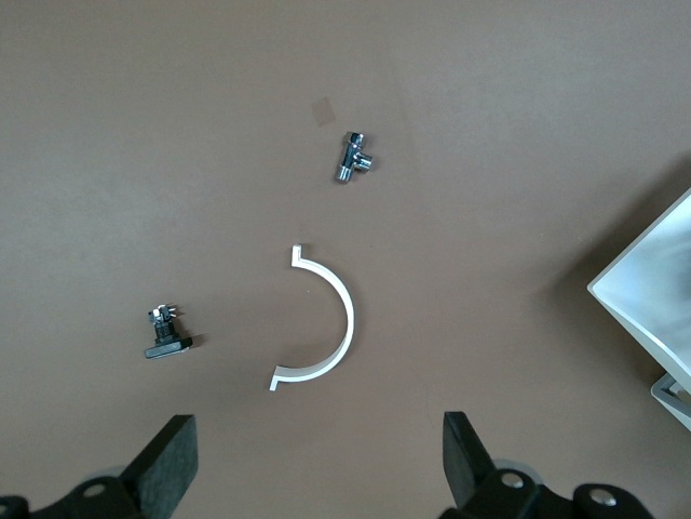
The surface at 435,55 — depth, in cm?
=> Around 49.5 centimeters.
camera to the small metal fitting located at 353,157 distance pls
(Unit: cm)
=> Around 50.6 centimeters.
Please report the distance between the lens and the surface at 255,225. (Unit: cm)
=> Around 53.2 centimeters.
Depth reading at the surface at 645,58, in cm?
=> Around 49.1 centimeters.
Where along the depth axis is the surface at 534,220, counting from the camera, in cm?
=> Around 52.6 centimeters.
